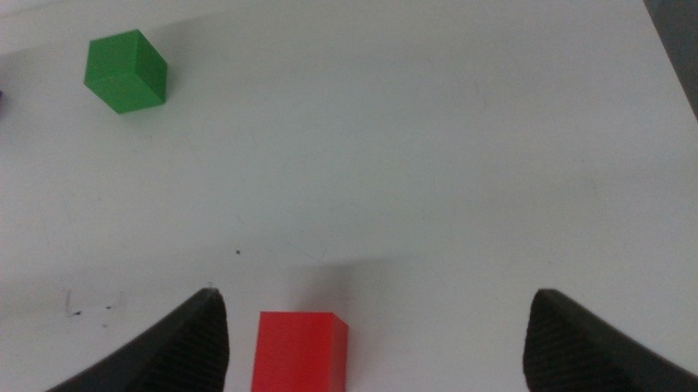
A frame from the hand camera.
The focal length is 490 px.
Prompt: I'm curious how wide the green cube @ column 127, row 65 is. A rough figure will do.
Response: roughly 8 centimetres

Prompt: Out of the red cube @ column 301, row 338 and the green cube @ column 127, row 65, which one is the farther away?
Response: the green cube

